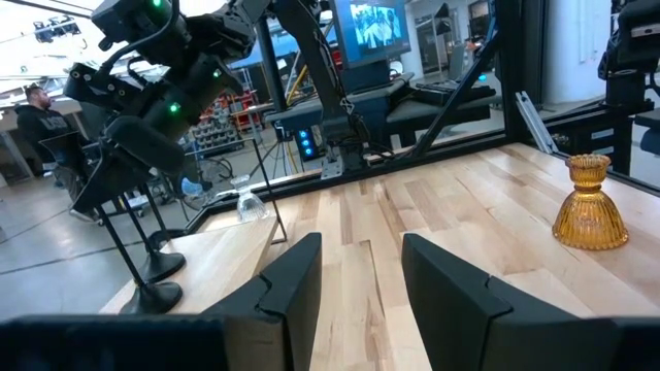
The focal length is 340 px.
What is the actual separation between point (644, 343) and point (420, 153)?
0.614 m

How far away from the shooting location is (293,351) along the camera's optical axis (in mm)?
66

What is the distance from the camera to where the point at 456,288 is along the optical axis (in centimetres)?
7.0

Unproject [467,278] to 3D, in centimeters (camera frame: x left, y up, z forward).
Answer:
(-3.0, -2.0, 7.3)

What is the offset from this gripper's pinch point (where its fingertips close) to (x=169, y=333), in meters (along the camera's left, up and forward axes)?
(0.027, 0.004, -0.075)

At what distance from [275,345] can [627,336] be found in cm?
4.6

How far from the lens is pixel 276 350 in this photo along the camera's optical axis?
0.180 feet

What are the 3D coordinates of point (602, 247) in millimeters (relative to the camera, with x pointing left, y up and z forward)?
(-277, -60, 338)

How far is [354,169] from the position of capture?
0.648m

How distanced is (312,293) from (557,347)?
0.055 m

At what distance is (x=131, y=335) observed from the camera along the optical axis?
1.38 inches

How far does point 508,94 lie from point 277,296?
0.670m

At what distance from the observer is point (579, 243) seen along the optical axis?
34.9cm

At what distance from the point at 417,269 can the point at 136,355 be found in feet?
0.234

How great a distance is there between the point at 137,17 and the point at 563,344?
36.2 cm

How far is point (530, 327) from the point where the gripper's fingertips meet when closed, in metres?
0.064

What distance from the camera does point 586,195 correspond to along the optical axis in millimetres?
359

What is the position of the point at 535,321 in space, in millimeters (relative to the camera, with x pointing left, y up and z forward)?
(-34, -22, 56)

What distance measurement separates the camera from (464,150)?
625mm

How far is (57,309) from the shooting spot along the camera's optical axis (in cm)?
184.1
